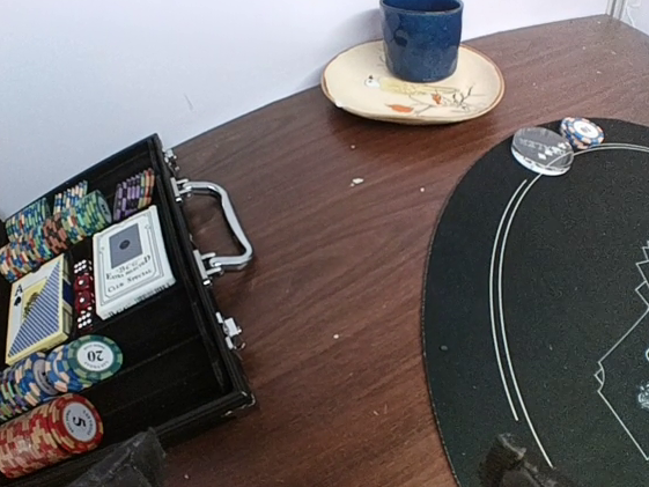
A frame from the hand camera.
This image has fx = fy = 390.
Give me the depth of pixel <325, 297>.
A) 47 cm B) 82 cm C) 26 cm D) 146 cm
C) 26 cm
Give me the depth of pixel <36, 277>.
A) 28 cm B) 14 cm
A) 28 cm
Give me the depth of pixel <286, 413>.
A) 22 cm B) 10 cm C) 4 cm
A) 22 cm
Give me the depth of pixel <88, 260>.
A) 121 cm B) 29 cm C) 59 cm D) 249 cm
B) 29 cm
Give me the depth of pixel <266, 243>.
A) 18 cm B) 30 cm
B) 30 cm
